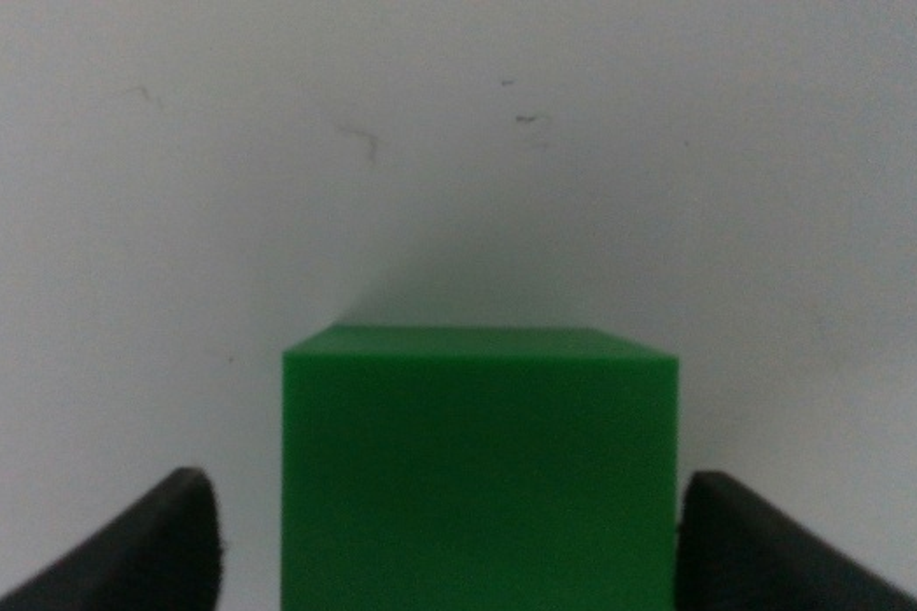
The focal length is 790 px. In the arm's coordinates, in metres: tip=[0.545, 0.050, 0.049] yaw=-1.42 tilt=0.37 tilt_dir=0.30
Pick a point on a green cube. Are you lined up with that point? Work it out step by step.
Green cube: at (478, 492)
Going straight down, the gripper lands at: (450, 524)
Gap right in the image ~ 0.004 m
Gap up in the image ~ 0.007 m
Image right, in the arm's axes = (cos(yaw), sin(yaw)) = (cos(-1.42), sin(-1.42)) = (0.150, -0.989)
Image up, in the arm's axes = (-sin(yaw), cos(yaw)) = (0.989, 0.150)
Move = gap right * image right + gap up * image up = 0.004 * (0.150, -0.989) + 0.007 * (0.989, 0.150) = (0.008, -0.003) m
New position = tip + move = (0.545, 0.050) + (0.008, -0.003) = (0.553, 0.047) m
Distance to move = sqrt(0.008**2 + (-0.003)**2) = 0.009 m
Lined up (within 0.02 m)? 0.009 < 0.02, so yes
